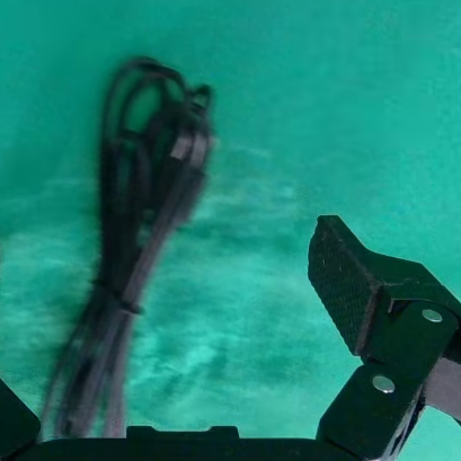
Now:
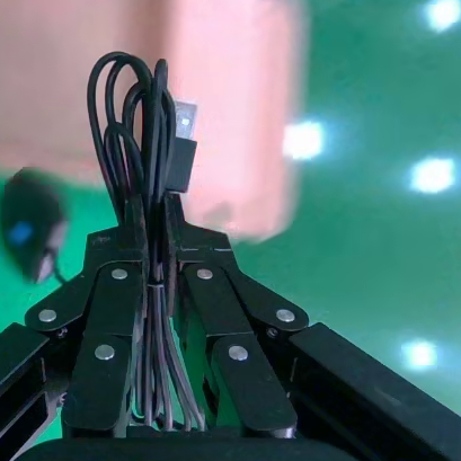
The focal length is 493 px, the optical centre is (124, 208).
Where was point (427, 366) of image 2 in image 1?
out of view
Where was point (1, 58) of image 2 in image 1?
out of view
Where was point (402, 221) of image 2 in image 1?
out of view
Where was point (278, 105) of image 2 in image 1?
out of view
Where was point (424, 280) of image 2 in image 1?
out of view
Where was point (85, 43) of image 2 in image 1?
out of view
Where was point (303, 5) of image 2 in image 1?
out of view
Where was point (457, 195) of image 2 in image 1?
out of view
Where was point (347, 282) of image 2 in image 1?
out of view
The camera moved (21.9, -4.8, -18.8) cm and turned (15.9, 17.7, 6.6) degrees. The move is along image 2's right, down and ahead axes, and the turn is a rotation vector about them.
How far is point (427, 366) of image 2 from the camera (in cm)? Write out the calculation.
Match in image 1: out of view, so can't triangulate
Depth ~ 65.6 cm
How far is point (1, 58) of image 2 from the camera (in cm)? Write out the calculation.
Match in image 1: out of view, so can't triangulate
Depth ~ 40.6 cm
